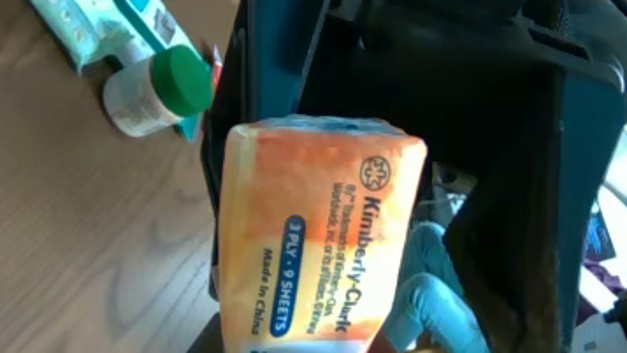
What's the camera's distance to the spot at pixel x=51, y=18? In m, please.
Its depth is about 0.474 metres.
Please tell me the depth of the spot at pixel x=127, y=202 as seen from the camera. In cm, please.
The spot at pixel x=127, y=202 sits about 51.5 centimetres away.
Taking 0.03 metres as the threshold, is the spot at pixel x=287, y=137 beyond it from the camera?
Yes
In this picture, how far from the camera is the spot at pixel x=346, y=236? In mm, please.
About 73 millimetres from the camera.
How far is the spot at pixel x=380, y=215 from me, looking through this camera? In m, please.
Somewhere near 0.073 metres.
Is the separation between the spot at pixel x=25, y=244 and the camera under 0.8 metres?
Yes
